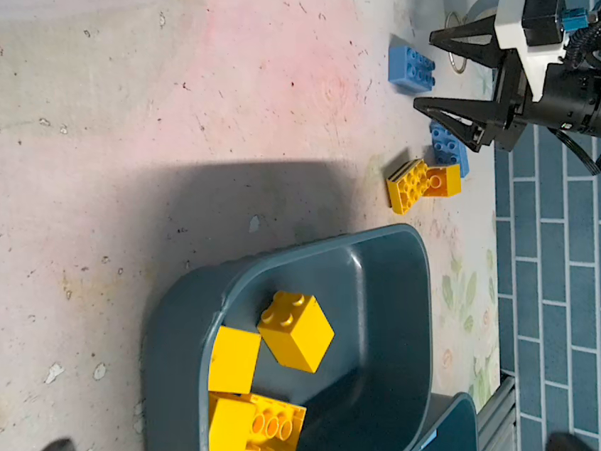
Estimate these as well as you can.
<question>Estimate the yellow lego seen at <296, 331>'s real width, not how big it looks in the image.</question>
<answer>Approximately 5.0 centimeters</answer>
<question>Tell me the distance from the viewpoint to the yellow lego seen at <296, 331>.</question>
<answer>Approximately 31.5 centimeters</answer>
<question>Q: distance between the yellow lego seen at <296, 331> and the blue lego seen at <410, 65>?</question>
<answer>Approximately 29.0 centimeters</answer>
